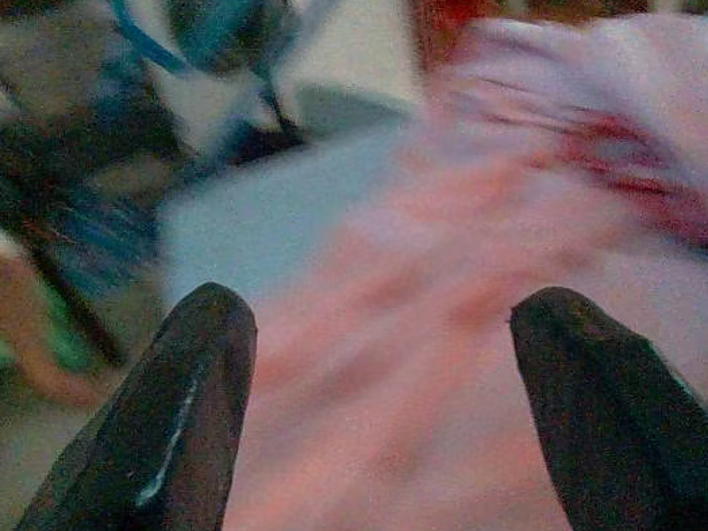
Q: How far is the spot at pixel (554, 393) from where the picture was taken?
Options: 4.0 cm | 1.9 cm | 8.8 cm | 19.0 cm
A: 8.8 cm
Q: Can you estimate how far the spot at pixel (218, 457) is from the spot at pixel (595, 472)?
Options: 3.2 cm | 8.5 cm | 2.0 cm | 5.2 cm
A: 5.2 cm
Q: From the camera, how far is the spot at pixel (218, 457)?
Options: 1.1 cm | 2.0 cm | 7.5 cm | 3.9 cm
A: 7.5 cm
